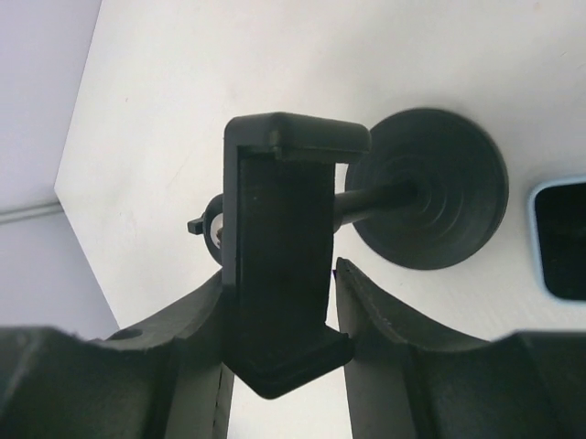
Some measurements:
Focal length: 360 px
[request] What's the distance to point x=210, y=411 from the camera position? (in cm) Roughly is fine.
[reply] 9 centimetres.
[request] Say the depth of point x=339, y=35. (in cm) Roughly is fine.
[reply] 27 centimetres.
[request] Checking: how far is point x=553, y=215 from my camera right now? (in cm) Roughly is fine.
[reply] 20 centimetres.
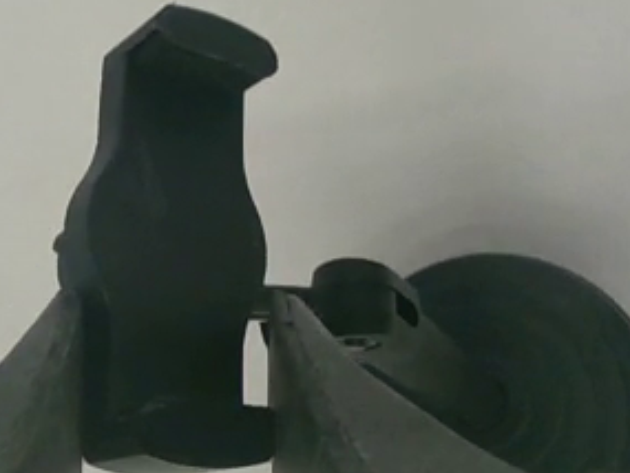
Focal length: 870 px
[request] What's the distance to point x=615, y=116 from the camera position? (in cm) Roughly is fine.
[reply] 33 centimetres.
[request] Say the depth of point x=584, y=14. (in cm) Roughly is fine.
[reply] 34 centimetres.
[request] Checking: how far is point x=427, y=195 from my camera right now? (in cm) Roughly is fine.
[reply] 36 centimetres.
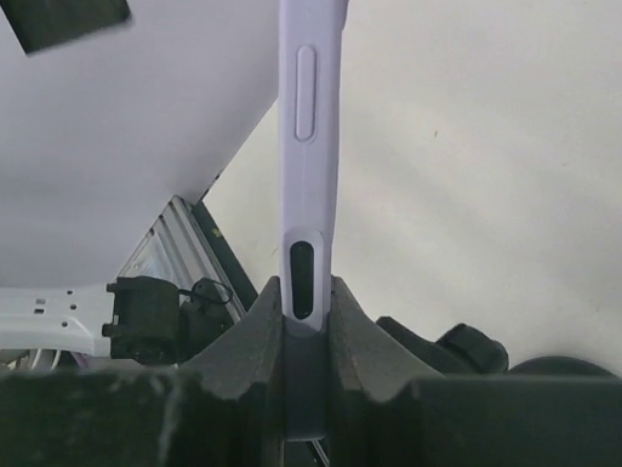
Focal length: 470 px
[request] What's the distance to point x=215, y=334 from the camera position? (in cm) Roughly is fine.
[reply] 55 centimetres.
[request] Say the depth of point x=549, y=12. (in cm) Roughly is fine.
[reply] 45 centimetres.
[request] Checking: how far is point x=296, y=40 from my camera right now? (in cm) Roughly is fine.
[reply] 9 centimetres.
